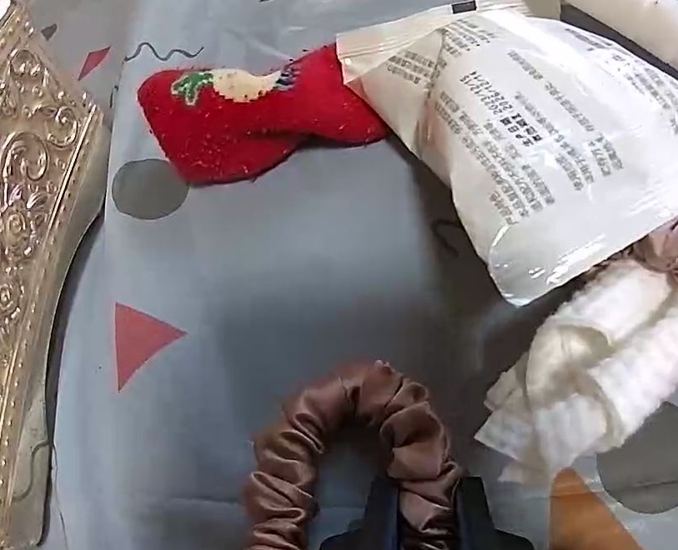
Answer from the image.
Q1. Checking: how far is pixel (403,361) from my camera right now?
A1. I'd say 13.7cm.

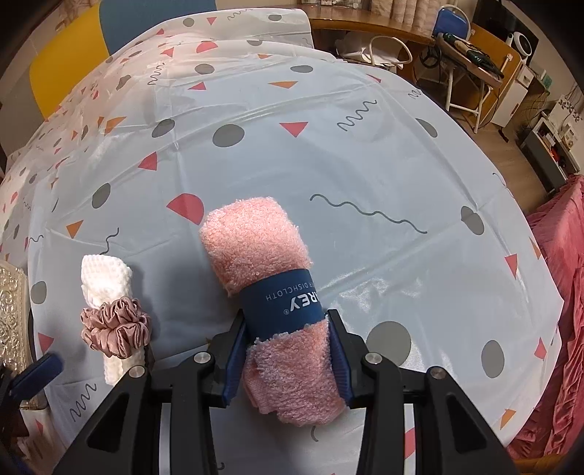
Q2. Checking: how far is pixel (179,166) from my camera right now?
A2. I'd say 17.8cm.

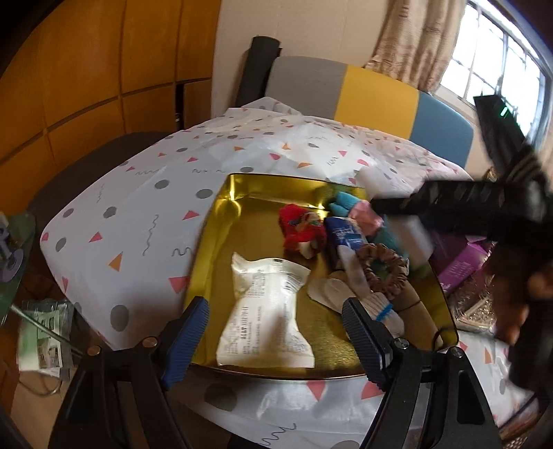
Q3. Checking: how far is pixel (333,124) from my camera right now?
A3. I'd say 82.7cm.

